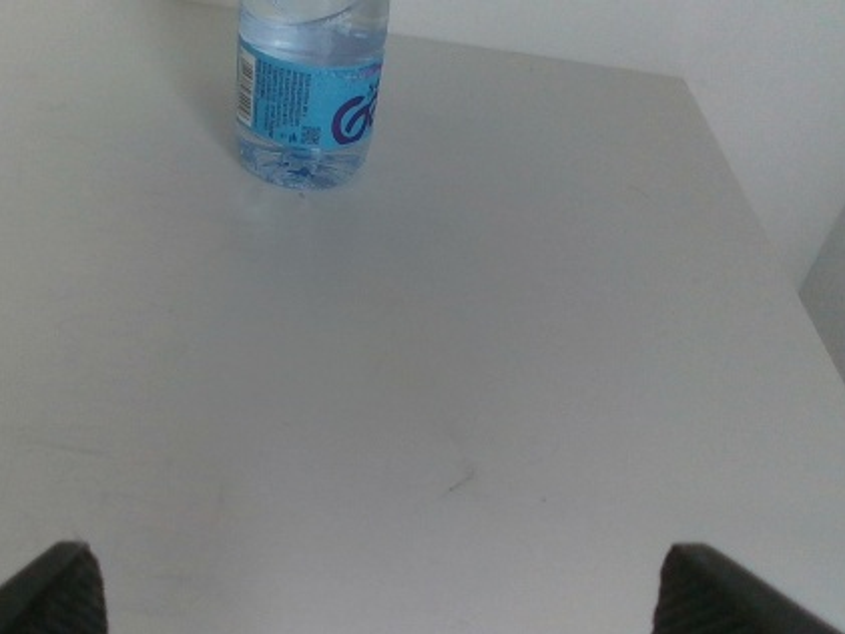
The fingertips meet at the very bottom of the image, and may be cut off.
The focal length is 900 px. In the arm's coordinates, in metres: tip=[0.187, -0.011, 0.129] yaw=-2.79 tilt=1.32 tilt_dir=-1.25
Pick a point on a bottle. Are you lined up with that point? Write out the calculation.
Bottle: pixel (312, 41)
Where the gripper would land if it went straight down: below the image
Gap right in the image ≈ -0.016 m
Gap up in the image ≈ 0.306 m
Image right, in the arm's axes = (cos(yaw), sin(yaw)) = (cos(-2.79), sin(-2.79)) = (-0.939, -0.344)
Image up, in the arm's axes = (-sin(yaw), cos(yaw)) = (0.344, -0.939)
Move = gap right × image right + gap up × image up = -0.016 × (-0.939, -0.344) + 0.306 × (0.344, -0.939) = (0.120, -0.282) m
New position = tip + move = (0.187, -0.011) + (0.120, -0.282) = (0.307, -0.293) m
Length of the move = √(0.120² + (-0.282)²) = 0.306 m
Lined up (within 0.02 m)? 0.306 ≥ 0.02, so no
